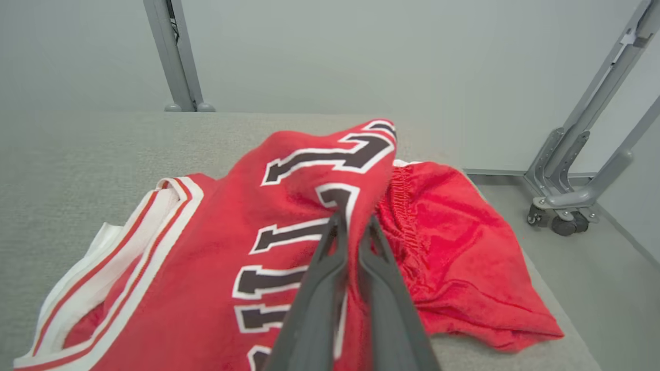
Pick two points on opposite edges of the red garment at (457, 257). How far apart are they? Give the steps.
True size ≈ 15.4 cm
Opposite edges: (411, 164), (504, 351)
Apparent size = √((504 − 411)² + (351 − 164)²) = 209 px
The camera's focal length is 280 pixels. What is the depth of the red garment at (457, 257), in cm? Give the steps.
Depth = focal length × true size ÷ apparent size = 280 × 15.4 ÷ 209 = 20.6 cm
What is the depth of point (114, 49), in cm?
53.4
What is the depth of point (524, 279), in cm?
20.9
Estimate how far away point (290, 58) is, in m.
0.60
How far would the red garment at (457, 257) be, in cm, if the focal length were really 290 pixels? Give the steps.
Depth = focal length × true size ÷ apparent size = 290 × 15.4 ÷ 209 = 21.4 cm
